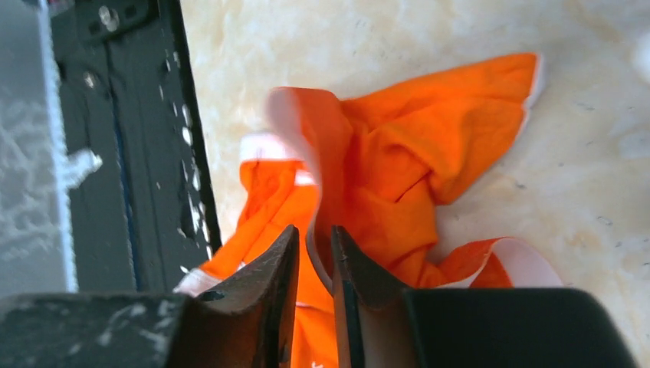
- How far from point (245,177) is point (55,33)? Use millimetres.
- 229 mm
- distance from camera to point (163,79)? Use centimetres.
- 25.0 cm
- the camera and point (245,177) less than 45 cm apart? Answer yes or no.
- yes
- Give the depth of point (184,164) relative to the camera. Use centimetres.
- 23.8 cm
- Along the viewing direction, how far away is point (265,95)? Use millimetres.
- 228 mm
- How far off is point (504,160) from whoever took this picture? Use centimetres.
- 18.5 cm
